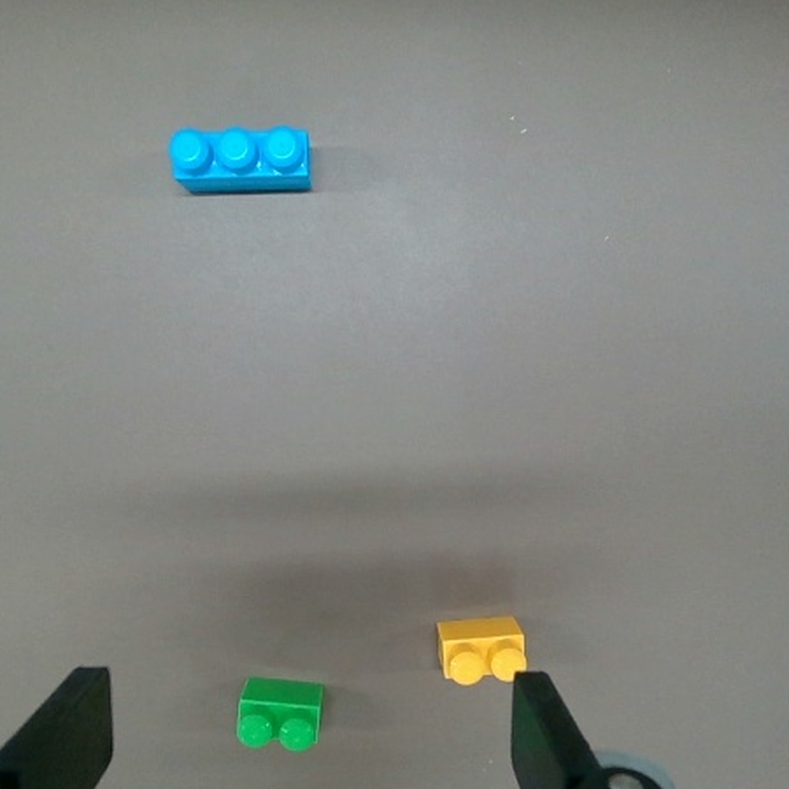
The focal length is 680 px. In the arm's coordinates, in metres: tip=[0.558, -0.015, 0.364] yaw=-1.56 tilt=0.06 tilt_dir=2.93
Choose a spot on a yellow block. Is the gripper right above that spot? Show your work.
Yellow block: at (481, 649)
Going straight down, the gripper lands at: (351, 439)
Gap right in the image ≈ 0.095 m
Gap up in the image ≈ -0.155 m
Image right, in the arm's axes = (cos(yaw), sin(yaw)) = (cos(-1.56), sin(-1.56)) = (0.011, -1.000)
Image up, in the arm's axes = (-sin(yaw), cos(yaw)) = (1.000, 0.011)
Move = gap right · image right + gap up · image up = 0.095 · (0.011, -1.000) + (-0.155) · (1.000, 0.011) = (-0.154, -0.097) m
Target = tip + move = (0.558, -0.015) + (-0.154, -0.097) = (0.404, -0.112) m
Length of the move = √((-0.154)² + (-0.097)²) = 0.182 m
Lined up (within 0.02 m)? 0.182 ≥ 0.02, so no
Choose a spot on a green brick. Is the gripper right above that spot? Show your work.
Green brick: at (281, 712)
Going straight down, the gripper lands at: (351, 439)
Gap right in the image ≈ -0.057 m
Gap up in the image ≈ -0.203 m
Image right, in the arm's axes = (cos(yaw), sin(yaw)) = (cos(-1.56), sin(-1.56)) = (0.011, -1.000)
Image up, in the arm's axes = (-sin(yaw), cos(yaw)) = (1.000, 0.011)
Move = gap right · image right + gap up · image up = -0.057 · (0.011, -1.000) + (-0.203) · (1.000, 0.011) = (-0.204, 0.055) m
Target = tip + move = (0.558, -0.015) + (-0.204, 0.055) = (0.354, 0.040) m
Length of the move = √((-0.204)² + 0.055²) = 0.211 m
Lined up (within 0.02 m)? 0.211 ≥ 0.02, so no
